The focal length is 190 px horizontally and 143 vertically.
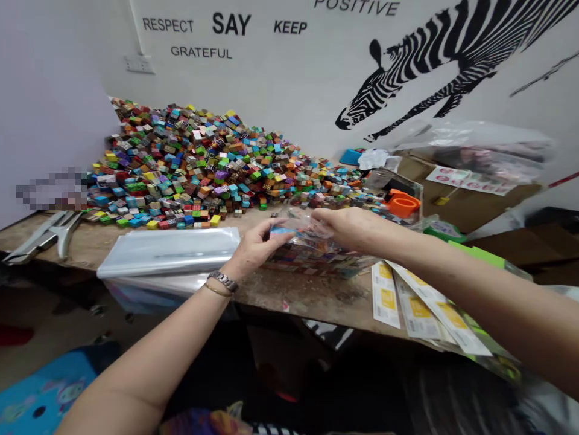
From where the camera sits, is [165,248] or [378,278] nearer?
[165,248]

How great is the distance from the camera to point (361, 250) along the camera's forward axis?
0.242m

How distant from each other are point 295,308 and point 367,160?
1.163 metres

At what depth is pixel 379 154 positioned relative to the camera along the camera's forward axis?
1.198 meters

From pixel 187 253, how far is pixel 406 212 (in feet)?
2.546

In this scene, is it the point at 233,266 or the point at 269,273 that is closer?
the point at 233,266

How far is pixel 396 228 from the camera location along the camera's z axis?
9.44 inches

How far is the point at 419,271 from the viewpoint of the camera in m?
0.216

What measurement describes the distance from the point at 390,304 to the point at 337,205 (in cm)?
39.2

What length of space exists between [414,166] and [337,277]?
3.167 feet

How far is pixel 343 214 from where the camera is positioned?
0.873ft

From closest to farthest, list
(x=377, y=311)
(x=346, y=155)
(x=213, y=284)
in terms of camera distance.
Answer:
1. (x=213, y=284)
2. (x=377, y=311)
3. (x=346, y=155)

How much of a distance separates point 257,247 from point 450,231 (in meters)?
0.673

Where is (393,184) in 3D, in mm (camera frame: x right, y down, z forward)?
(488, -208, 1039)

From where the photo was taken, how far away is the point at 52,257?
30.3 cm

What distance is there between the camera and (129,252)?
0.335m

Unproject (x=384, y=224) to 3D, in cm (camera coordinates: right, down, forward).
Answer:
(10.5, 1.1, 24.5)

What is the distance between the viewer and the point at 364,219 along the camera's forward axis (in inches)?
9.99

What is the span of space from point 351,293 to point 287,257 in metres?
0.177

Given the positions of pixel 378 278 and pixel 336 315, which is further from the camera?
pixel 378 278

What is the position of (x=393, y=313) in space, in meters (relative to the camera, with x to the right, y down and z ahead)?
(0.193, 0.243, 0.414)

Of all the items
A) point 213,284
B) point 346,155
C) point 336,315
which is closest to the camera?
point 213,284

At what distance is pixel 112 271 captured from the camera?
0.297m
